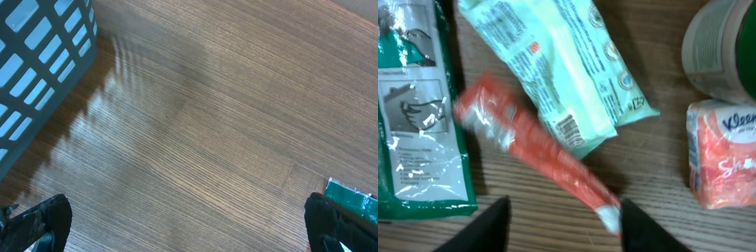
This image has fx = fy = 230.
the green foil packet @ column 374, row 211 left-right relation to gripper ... right
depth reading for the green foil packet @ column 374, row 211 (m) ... 0.288
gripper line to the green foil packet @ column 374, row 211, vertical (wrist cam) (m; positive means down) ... +0.152
